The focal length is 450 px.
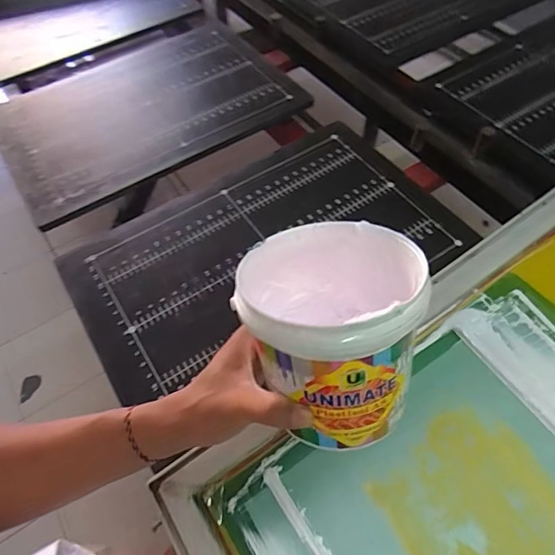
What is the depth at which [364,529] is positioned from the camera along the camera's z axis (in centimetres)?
42.8

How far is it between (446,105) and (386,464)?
0.724 m

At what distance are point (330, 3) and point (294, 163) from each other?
0.547m

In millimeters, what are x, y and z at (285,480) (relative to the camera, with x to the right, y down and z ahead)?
(8, 205, 461)

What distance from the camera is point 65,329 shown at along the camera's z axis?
59.84 inches

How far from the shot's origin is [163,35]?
1104 mm

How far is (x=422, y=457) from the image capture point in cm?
45.1

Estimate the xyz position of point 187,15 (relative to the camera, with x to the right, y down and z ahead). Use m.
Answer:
(-0.220, -0.640, 1.092)

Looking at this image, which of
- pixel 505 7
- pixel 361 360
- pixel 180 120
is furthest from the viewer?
pixel 505 7

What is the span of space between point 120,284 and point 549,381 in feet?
1.899

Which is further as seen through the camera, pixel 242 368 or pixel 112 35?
pixel 112 35

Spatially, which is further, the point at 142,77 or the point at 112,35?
the point at 112,35

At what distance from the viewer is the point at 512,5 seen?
1.024 m

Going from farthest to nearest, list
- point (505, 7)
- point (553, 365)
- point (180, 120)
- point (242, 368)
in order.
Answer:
point (505, 7) > point (180, 120) > point (553, 365) > point (242, 368)

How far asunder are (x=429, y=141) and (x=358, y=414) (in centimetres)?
62.5

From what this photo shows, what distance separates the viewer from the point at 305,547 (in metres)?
0.432

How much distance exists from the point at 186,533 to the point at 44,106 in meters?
0.882

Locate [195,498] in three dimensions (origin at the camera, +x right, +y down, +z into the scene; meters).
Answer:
(-0.081, 0.217, 0.448)

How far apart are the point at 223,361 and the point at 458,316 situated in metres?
0.288

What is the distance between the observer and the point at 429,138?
2.581 ft

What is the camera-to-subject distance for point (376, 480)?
445mm

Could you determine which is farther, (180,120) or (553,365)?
(180,120)

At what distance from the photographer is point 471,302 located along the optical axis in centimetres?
51.5
